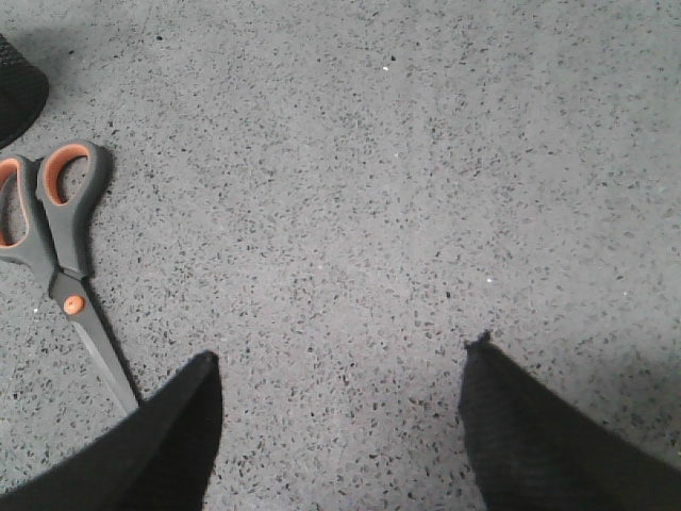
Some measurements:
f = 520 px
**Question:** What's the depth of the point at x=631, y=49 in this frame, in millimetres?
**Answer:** 281 millimetres

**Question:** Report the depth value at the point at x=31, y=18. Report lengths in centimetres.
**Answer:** 41.8 centimetres

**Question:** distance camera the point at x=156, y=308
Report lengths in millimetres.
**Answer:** 268 millimetres

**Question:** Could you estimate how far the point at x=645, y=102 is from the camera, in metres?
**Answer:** 0.264 metres

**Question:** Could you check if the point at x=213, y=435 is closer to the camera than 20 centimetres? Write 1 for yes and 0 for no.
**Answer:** 1

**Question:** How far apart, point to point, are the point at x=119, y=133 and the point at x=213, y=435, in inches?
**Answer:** 11.1 inches

